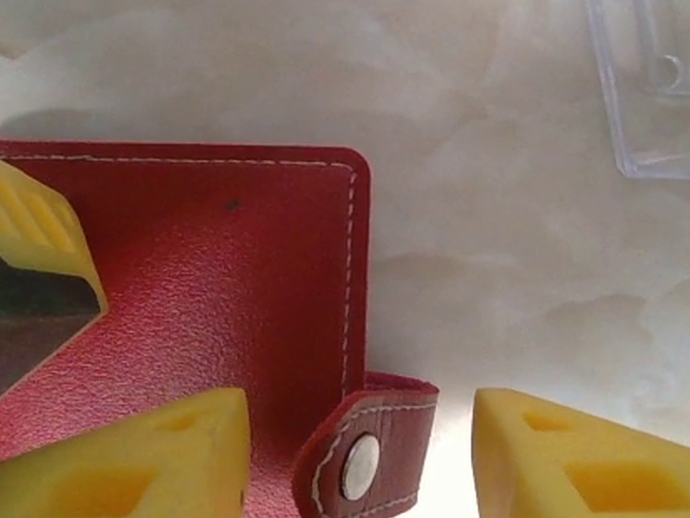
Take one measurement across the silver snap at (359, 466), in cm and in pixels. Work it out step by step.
Physical size ~ 1.1 cm
Opposite edges: (352, 499), (368, 434)
Size in pixels = sqrt((368 - 352)**2 + (499 - 434)**2) = 67 px
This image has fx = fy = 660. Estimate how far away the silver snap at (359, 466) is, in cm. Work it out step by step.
Depth = focal length * physical size / size in pixels = 660 * 1.1 / 67 = 10.8 cm
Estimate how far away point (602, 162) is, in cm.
13.0
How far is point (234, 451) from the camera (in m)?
0.085
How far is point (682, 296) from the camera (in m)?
0.131
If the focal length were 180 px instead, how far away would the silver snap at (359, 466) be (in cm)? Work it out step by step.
Depth = focal length * physical size / size in pixels = 180 * 1.1 / 67 = 3.0 cm
